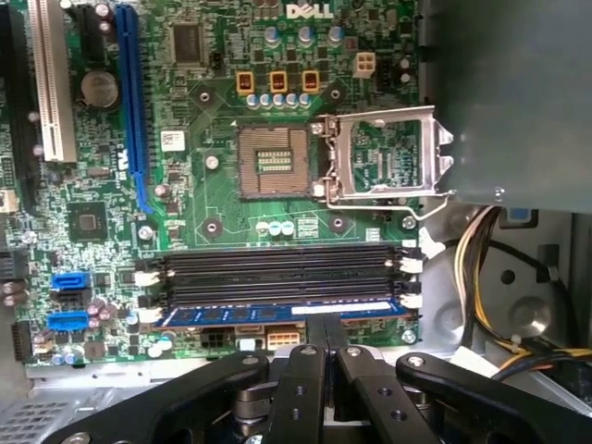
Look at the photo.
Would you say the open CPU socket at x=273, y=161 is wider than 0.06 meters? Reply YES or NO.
NO.

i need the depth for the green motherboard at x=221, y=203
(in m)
The green motherboard at x=221, y=203 lies at roughly 0.22 meters from the camera.

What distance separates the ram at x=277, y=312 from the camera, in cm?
The ram at x=277, y=312 sits 20 centimeters from the camera.

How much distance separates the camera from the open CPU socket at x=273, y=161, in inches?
The range from the camera to the open CPU socket at x=273, y=161 is 8 inches.

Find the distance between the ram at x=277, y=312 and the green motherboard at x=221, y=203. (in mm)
The green motherboard at x=221, y=203 lies at a distance from the ram at x=277, y=312 of about 71 millimeters.

